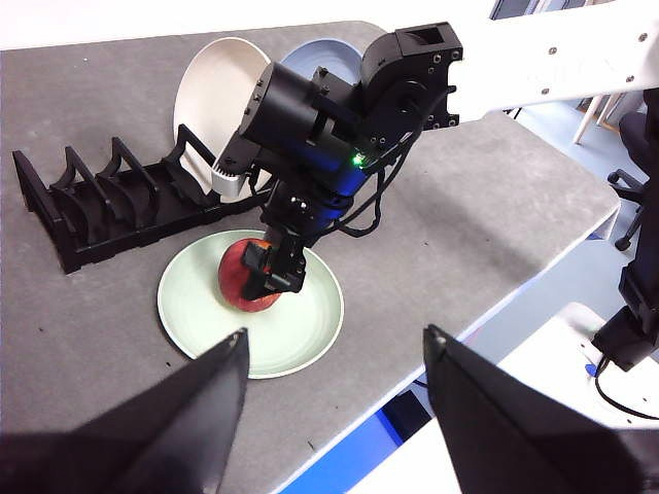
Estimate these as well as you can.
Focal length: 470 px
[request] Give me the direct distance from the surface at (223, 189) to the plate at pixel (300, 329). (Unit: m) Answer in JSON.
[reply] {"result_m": 0.188}
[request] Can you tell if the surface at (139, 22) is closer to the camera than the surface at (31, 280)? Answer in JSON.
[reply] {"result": false}
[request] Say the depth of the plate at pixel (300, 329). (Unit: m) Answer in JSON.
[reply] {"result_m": 0.517}
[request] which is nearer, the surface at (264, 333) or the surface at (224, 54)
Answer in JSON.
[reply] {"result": "surface at (264, 333)"}
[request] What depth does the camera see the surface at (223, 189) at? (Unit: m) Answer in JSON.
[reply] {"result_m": 0.408}
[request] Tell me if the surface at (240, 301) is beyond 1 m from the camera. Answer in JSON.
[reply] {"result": false}
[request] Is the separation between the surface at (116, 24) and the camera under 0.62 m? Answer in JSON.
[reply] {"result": false}
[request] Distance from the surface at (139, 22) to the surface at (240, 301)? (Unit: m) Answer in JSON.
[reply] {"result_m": 0.656}
